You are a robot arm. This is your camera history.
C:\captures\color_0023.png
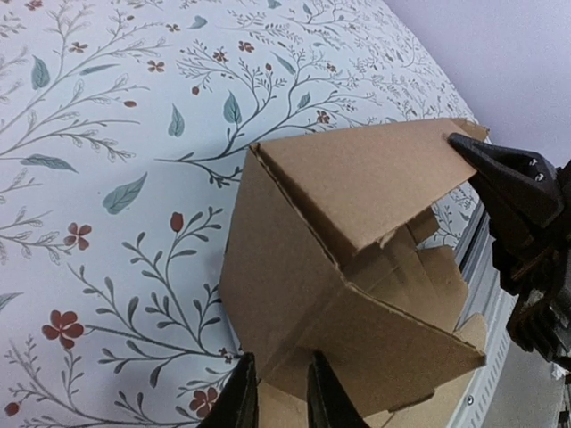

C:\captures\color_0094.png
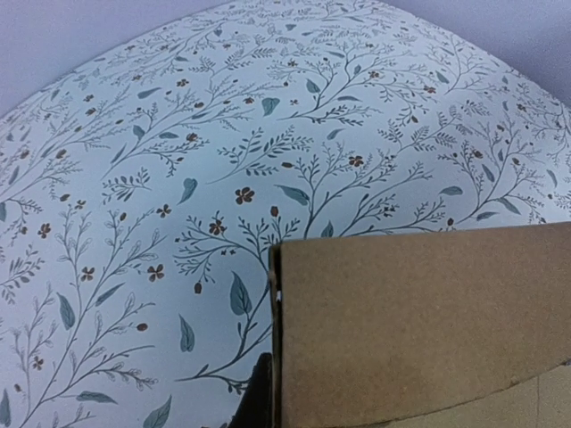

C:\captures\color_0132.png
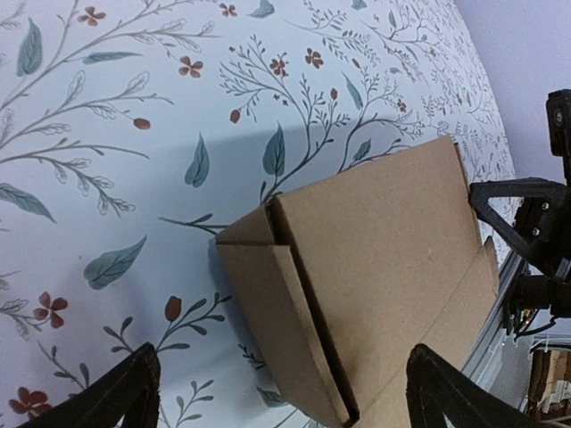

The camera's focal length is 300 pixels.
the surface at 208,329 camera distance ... 132 mm.
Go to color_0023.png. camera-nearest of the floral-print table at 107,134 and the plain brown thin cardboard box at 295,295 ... The plain brown thin cardboard box.
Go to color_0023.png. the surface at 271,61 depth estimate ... 258 mm.
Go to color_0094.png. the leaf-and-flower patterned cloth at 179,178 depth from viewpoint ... 259 mm.
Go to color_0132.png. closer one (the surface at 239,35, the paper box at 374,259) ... The paper box at 374,259.
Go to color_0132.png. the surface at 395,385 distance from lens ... 112 mm.
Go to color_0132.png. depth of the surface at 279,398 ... 146 mm.
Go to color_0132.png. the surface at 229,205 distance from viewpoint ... 147 mm.
